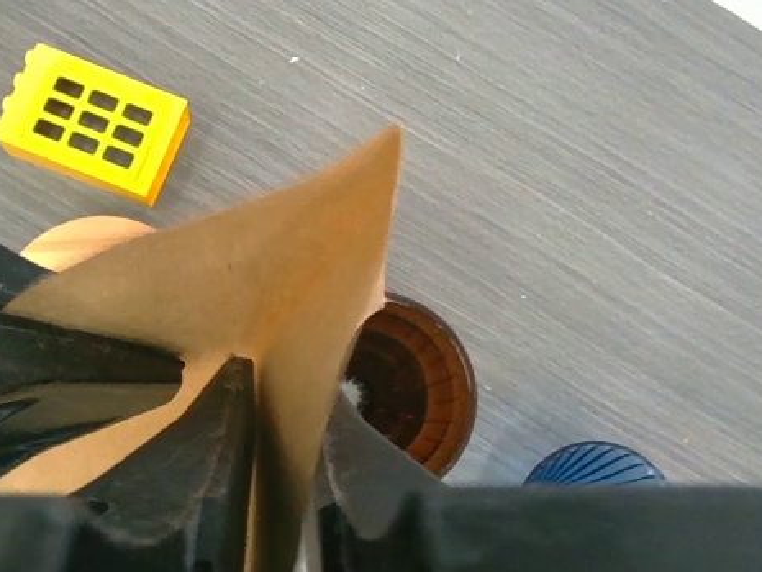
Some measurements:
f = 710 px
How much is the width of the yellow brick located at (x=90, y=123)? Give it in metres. 0.067
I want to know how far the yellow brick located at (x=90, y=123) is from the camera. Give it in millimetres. 418
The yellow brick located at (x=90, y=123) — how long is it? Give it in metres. 0.102
